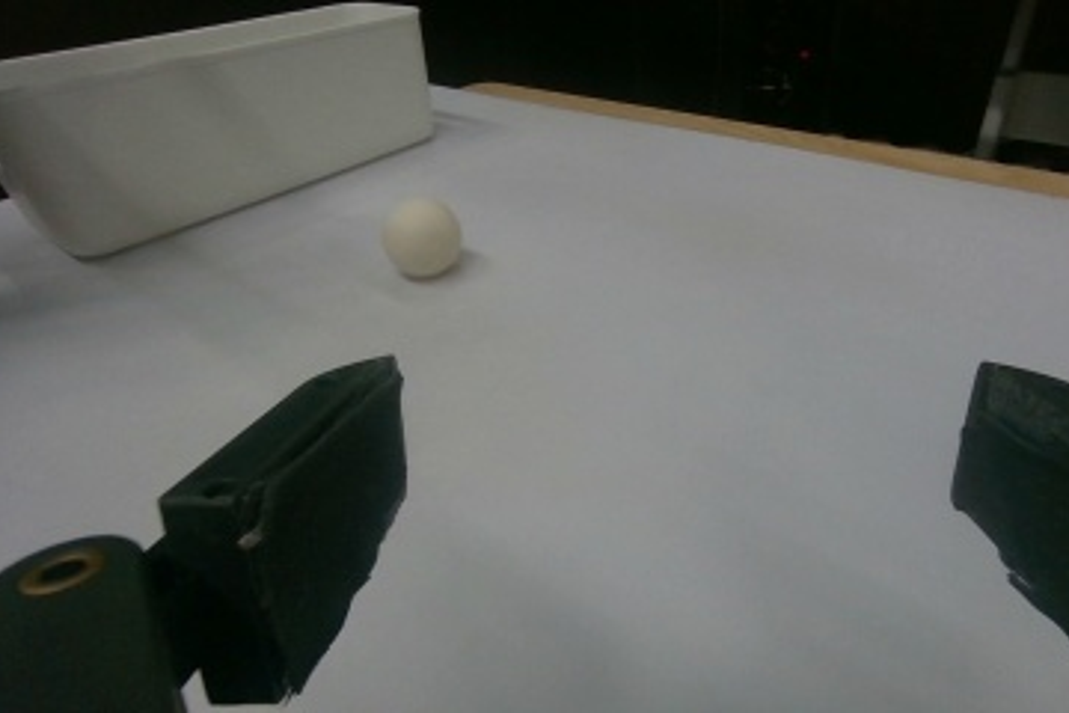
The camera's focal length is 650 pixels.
In the frame, the ball relative to the tray @ 209,120 is on the right.
Vertical direction in the photo, the ball to the tray @ 209,120: up.
